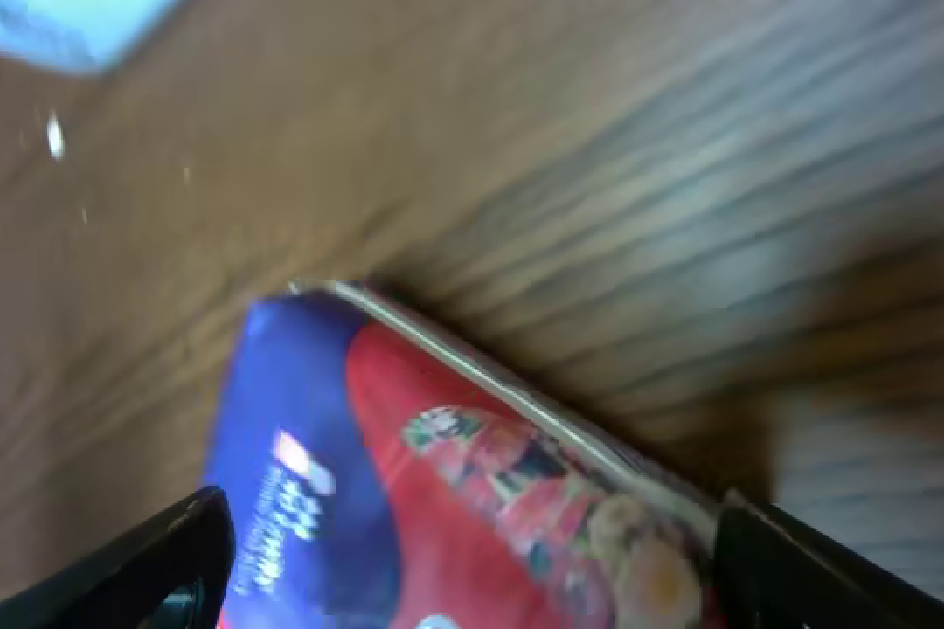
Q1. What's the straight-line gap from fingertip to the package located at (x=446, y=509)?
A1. 0.3 in

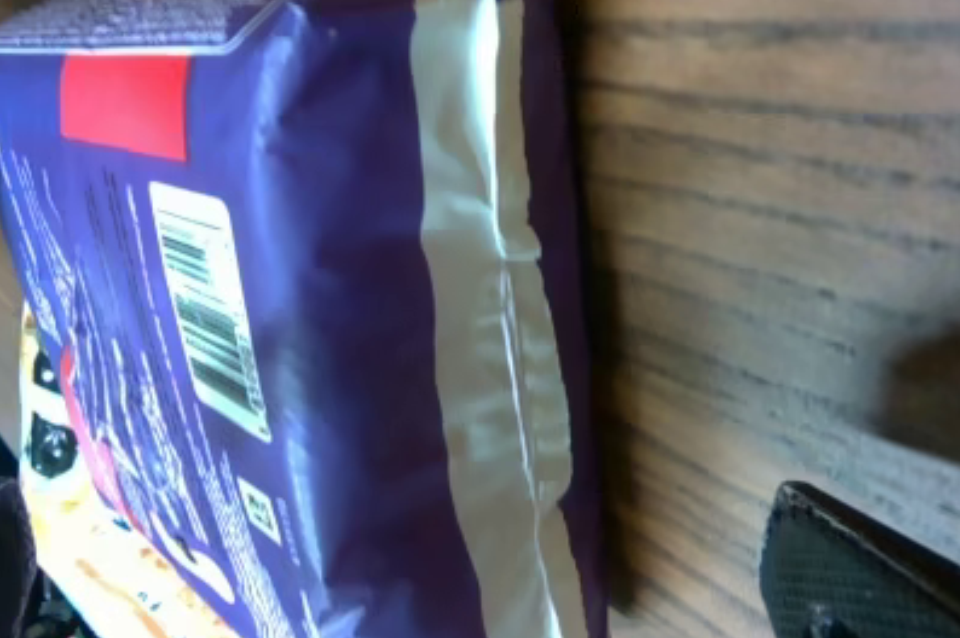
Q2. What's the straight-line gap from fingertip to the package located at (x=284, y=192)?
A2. 1.7 in

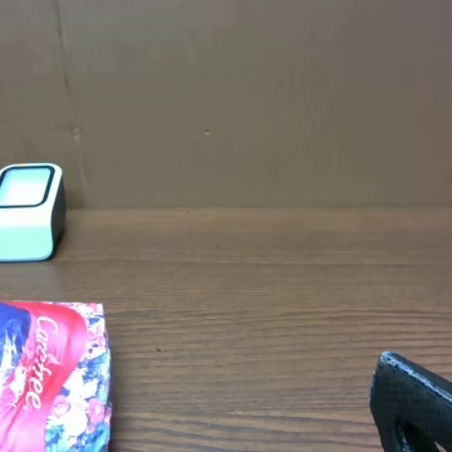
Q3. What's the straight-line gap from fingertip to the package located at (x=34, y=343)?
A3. 8.1 in

